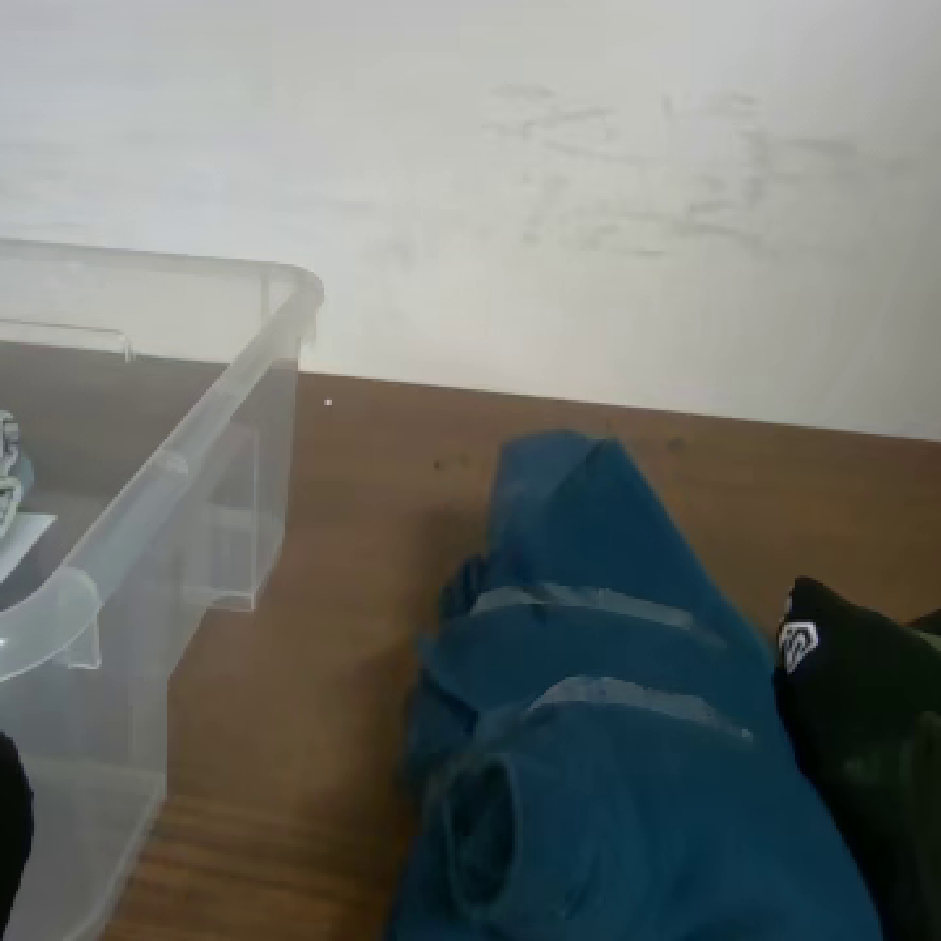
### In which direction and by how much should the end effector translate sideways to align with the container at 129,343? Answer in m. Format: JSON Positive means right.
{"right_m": -0.152}

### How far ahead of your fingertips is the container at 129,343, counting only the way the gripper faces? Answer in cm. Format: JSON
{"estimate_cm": 33.5}

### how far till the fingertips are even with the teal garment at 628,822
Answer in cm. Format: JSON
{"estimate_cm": 7.6}

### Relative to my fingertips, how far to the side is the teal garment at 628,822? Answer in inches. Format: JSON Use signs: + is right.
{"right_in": 1.8}

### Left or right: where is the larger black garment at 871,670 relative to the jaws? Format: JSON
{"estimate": "right"}

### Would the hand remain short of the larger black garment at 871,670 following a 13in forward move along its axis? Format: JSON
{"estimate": false}

